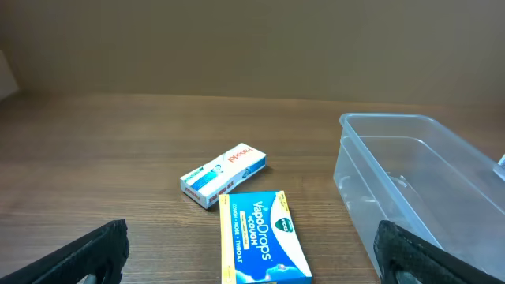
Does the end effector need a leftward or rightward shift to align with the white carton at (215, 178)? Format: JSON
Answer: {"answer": "left"}
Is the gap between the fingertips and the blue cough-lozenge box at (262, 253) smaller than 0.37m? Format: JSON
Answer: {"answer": true}
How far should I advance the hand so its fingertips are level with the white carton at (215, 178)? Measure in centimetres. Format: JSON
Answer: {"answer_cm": 20.4}
